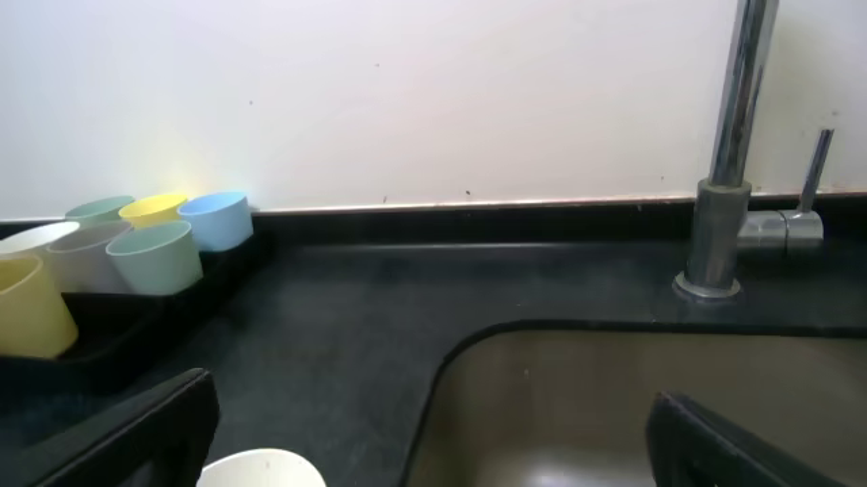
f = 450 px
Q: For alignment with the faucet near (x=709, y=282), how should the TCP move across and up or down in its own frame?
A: 22.9 cm right, 12.5 cm down
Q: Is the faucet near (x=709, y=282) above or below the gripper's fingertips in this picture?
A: Above
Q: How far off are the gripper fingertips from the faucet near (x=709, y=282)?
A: Around 36.0 cm
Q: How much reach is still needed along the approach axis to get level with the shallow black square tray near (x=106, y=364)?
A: Around 18.8 cm
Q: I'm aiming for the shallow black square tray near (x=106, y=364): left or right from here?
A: Left
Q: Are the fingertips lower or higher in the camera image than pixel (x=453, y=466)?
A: Higher
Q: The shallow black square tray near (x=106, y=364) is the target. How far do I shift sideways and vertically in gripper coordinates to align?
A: 26.1 cm left, 17.0 cm down
